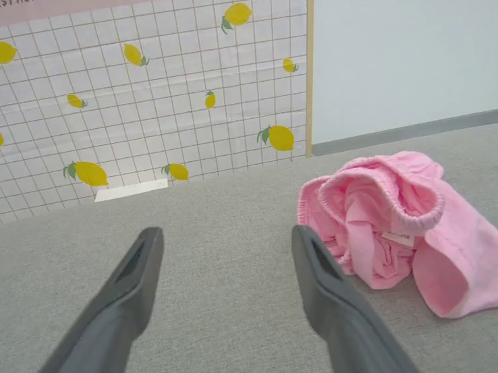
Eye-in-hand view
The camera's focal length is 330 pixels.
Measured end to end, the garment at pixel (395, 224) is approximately 15.6 centimetres.
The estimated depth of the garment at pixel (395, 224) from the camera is 23.6 centimetres.
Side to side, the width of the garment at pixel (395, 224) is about 9.9 centimetres.
